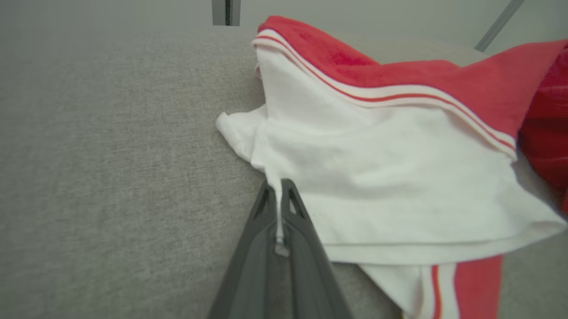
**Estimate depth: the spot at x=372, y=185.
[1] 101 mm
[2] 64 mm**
1

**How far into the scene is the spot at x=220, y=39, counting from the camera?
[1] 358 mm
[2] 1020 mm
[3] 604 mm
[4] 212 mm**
4

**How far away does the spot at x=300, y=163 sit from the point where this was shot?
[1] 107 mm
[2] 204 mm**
1

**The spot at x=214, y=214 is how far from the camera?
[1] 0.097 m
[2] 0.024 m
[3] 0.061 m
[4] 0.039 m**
1

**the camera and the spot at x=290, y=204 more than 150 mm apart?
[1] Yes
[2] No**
2

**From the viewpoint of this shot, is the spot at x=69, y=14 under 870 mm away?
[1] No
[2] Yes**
2

